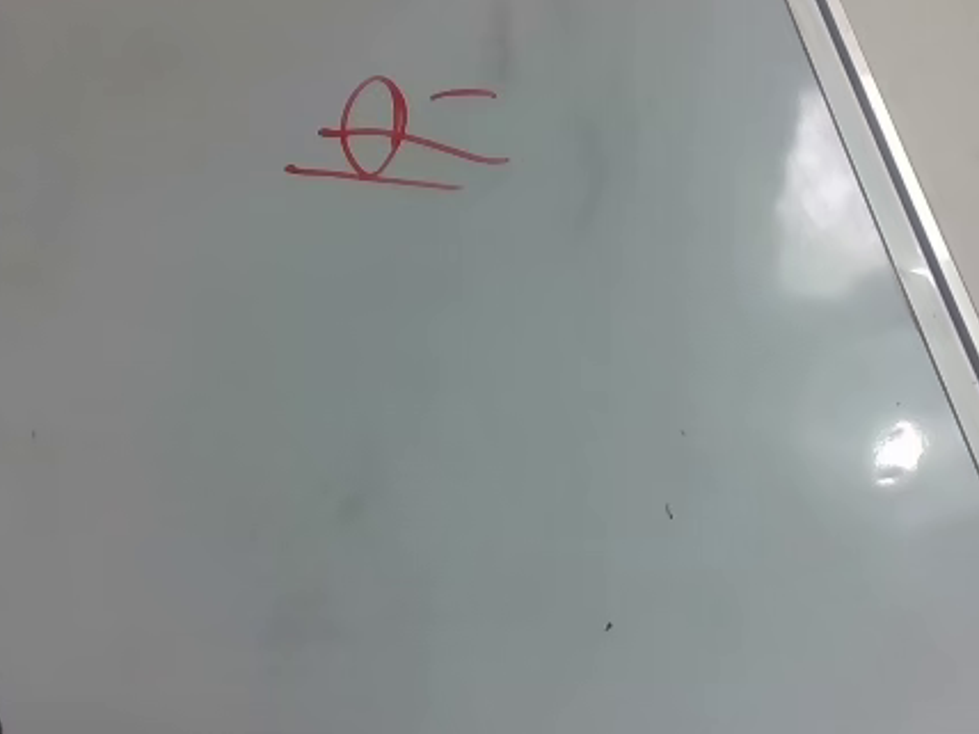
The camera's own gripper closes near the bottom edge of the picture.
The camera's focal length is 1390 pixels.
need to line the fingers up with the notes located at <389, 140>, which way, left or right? left
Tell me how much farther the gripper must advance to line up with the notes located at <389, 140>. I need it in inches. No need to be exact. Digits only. 15
